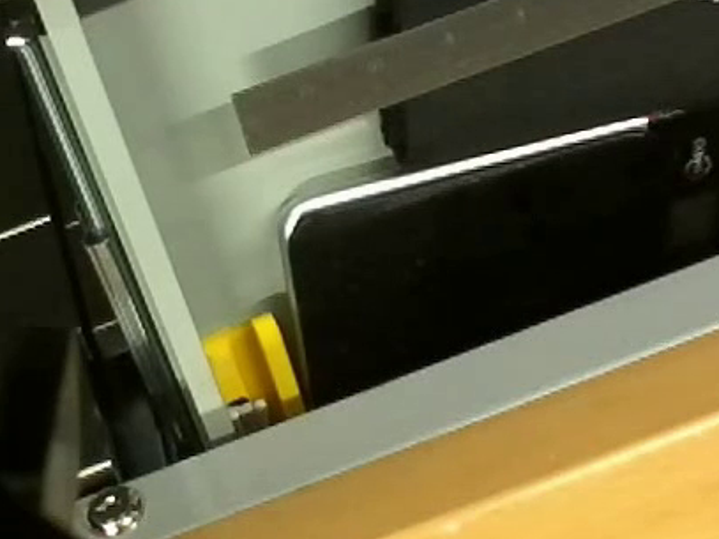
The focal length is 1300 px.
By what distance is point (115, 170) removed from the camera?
1.291 feet

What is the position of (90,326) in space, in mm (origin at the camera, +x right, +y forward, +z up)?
(-99, 466, -21)

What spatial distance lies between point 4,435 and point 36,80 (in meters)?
0.287

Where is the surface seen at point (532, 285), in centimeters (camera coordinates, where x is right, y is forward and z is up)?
(6.7, 52.4, -0.7)

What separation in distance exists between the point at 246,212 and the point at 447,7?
10.4cm

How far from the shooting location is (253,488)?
454 mm

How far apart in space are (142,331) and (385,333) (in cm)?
11.0

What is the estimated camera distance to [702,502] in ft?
1.506

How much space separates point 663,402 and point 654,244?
0.093 m

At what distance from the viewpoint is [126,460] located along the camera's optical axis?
18.86 inches

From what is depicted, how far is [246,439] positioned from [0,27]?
0.173 m

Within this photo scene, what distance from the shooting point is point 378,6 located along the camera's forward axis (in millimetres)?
457

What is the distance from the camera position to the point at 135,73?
17.46 inches

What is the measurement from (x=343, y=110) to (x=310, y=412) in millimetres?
113

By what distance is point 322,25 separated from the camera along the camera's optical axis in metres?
0.460

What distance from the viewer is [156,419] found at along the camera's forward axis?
473 millimetres

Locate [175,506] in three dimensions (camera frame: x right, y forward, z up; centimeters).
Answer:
(-6.6, 45.3, -8.4)

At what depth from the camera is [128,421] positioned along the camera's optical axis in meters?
0.478
